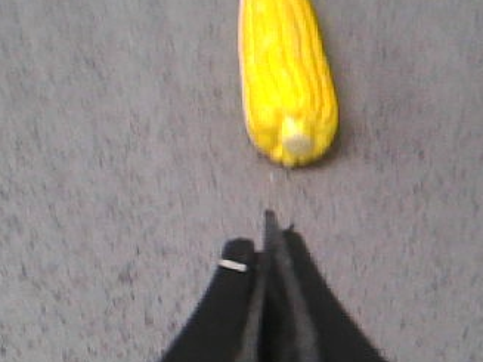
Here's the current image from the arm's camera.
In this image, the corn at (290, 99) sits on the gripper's right.
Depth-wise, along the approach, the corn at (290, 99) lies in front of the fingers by 10 in.
